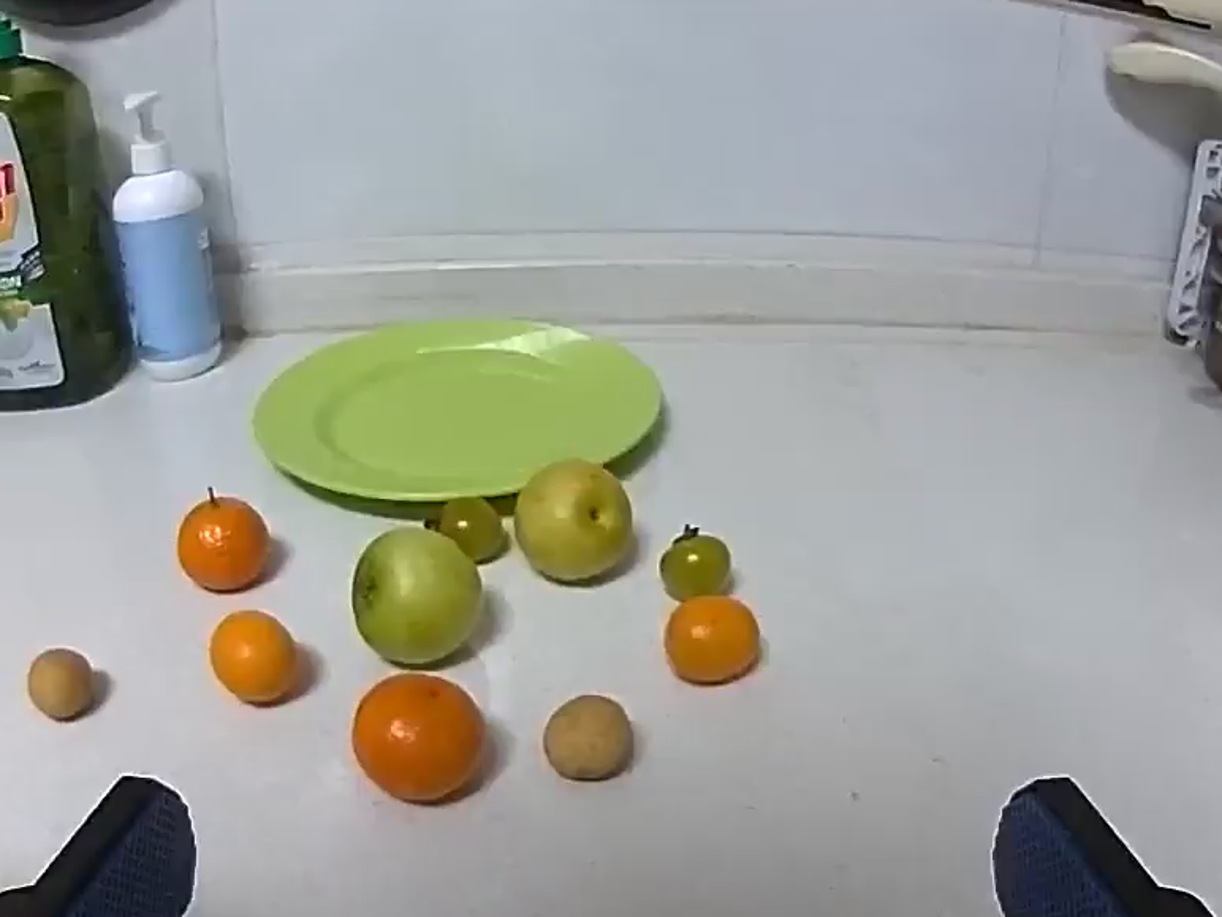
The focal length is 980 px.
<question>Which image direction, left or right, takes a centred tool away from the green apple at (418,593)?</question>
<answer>Right.</answer>
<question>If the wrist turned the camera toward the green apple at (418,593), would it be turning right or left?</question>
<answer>Left.</answer>
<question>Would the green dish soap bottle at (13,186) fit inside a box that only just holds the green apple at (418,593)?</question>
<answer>No.</answer>
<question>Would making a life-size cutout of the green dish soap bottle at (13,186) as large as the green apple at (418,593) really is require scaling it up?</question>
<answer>No.</answer>
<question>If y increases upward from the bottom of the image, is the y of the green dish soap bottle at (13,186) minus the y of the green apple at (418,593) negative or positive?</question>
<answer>Positive.</answer>
